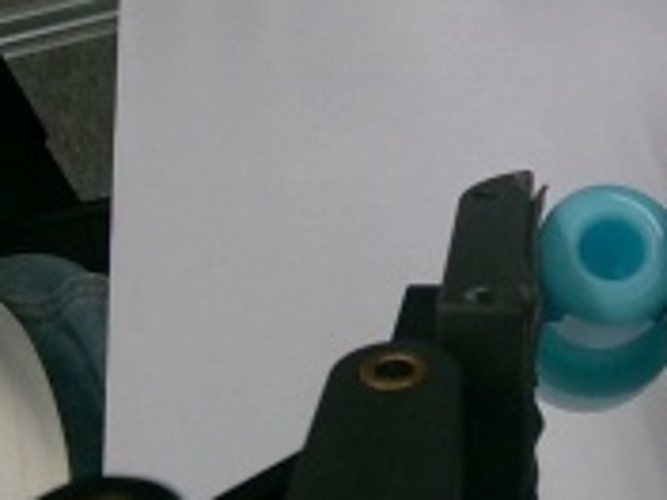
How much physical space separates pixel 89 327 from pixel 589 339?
304 mm

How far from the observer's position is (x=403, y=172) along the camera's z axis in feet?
0.711

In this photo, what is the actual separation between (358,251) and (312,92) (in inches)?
2.07

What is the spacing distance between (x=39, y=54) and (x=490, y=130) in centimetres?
109.8

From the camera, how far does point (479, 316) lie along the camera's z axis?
6.9 centimetres

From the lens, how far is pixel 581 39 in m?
0.220

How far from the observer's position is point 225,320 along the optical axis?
0.698 feet

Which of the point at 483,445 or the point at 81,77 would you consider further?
the point at 81,77

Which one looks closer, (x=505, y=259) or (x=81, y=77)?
(x=505, y=259)

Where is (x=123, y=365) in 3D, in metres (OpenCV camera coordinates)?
(-0.048, 0.027, 0.215)

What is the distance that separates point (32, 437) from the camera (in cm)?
32.2

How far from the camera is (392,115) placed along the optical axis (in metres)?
0.225

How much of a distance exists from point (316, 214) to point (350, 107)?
0.033m

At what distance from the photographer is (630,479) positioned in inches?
6.69

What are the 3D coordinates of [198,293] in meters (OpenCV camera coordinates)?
(-0.031, 0.010, 0.218)

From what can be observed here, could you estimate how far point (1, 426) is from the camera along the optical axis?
32.2cm

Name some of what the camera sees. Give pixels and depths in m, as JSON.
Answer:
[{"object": "light blue bead", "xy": [612, 255], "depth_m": 0.080}]
